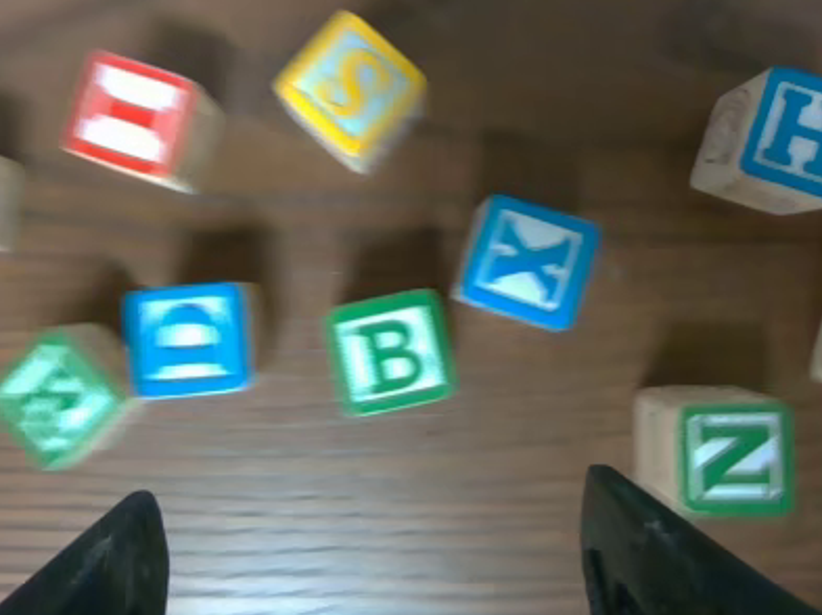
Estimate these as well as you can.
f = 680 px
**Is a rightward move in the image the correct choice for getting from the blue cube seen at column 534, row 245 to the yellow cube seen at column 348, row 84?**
no

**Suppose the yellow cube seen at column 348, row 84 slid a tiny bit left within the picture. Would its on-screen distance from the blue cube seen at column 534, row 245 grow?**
yes

